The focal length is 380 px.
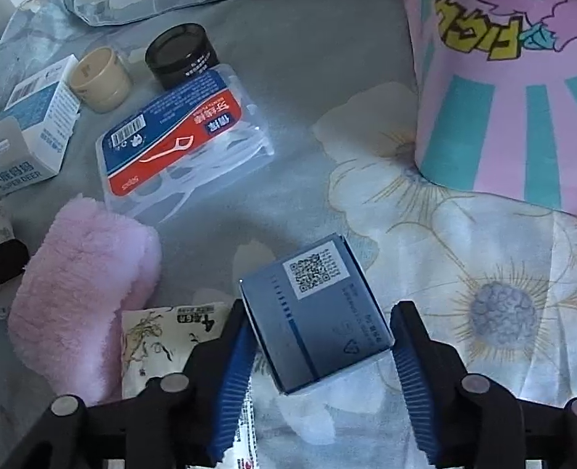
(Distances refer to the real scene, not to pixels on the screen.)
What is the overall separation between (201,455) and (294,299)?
5.1 cm

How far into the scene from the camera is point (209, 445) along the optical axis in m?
0.067

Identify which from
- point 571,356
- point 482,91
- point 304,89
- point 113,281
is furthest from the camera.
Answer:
point 304,89

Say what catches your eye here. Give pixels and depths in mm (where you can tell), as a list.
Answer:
- pink fluffy roll [81,283]: 132 mm
- clear floss-pick case [183,147]
- QR code [316,271]: 106 mm
- printed sachet [164,347]: 114 mm

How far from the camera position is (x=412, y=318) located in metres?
0.100

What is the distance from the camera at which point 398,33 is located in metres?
0.174

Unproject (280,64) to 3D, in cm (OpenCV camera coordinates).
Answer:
(-0.5, -8.7, 18.1)

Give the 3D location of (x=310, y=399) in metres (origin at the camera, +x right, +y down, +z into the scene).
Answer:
(0.007, 0.056, 0.121)

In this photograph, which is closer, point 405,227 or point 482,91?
point 482,91

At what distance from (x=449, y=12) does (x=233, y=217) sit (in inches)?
4.38

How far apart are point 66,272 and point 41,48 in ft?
0.717

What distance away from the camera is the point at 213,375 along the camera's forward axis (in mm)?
85

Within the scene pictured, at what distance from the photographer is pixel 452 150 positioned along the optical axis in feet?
0.366

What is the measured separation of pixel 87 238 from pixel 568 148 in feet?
0.581

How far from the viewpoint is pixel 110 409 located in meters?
0.076

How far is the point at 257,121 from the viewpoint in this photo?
15.6 centimetres

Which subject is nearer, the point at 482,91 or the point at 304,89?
the point at 482,91

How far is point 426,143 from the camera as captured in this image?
0.386 feet
